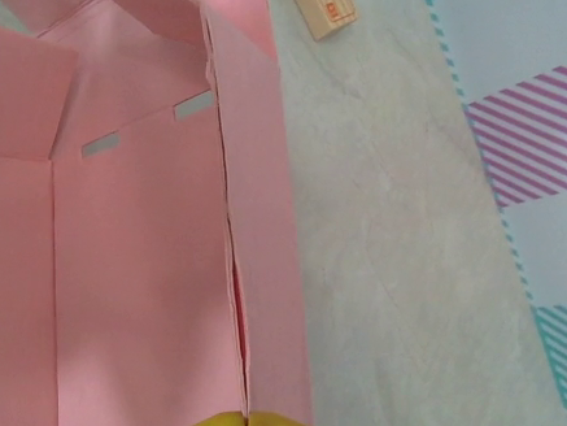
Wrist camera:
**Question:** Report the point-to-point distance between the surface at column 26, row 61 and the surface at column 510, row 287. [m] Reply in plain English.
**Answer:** The Euclidean distance from the surface at column 26, row 61 to the surface at column 510, row 287 measures 0.353m.

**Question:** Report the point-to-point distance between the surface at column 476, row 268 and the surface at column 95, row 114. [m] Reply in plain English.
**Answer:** The Euclidean distance from the surface at column 476, row 268 to the surface at column 95, row 114 measures 0.286m.

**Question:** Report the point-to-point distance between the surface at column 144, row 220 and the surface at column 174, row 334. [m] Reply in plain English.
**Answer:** The Euclidean distance from the surface at column 144, row 220 to the surface at column 174, row 334 measures 0.037m.

